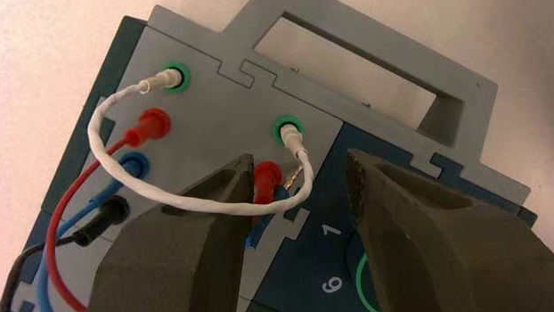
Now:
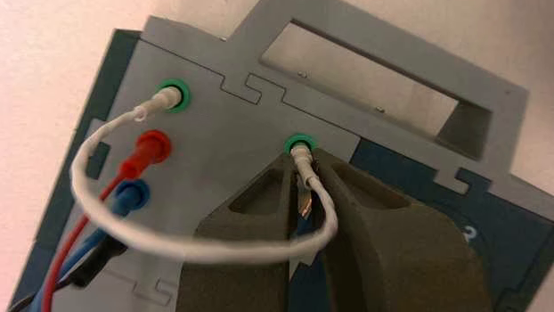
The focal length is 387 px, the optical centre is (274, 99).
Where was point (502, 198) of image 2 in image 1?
[473, 182]
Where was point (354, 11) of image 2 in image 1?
[339, 6]
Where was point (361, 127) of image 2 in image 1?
[344, 113]
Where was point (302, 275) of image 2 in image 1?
[287, 250]
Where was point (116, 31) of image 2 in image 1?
[124, 18]
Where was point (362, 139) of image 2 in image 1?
[344, 123]
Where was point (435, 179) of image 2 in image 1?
[412, 163]
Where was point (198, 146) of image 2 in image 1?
[195, 125]
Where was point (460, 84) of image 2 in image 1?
[436, 76]
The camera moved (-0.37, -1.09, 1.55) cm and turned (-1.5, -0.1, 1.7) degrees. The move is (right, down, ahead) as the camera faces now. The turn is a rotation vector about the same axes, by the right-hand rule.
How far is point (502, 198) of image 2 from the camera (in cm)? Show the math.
In image 1: (473, 182)
Lens distortion: small
With the camera's turn undone = (473, 182) rotated by (1.5, 0.1, -1.7) degrees = (475, 166)
Parallax in y = 166 - 198 = -32 px
Pixels from centre = 166 - 99 = 67 px
Depth = (focal length × move down - pixels from centre × move ahead) / parallax = (387 × (-1.09) - 67 × 1.55) / (-32) = (-421.83 - 103.85) / (-32) = -525.68 / (-32) = 16.4 cm
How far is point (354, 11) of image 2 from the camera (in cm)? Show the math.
In image 1: (339, 6)
Lens distortion: small
With the camera's turn undone = (339, 6) rotated by (1.5, 0.1, -1.7) degrees = (337, -7)
Parallax in y = -7 - 11 = -18 px
Pixels from centre = -7 - 99 = -106 px
Depth = (focal length × move down - pixels from centre × move ahead) / parallax = (387 × (-1.09) - (-106) × 1.55) / (-18) = (-421.83 - (-164.3)) / (-18) = -257.53 / (-18) = 14.3 cm
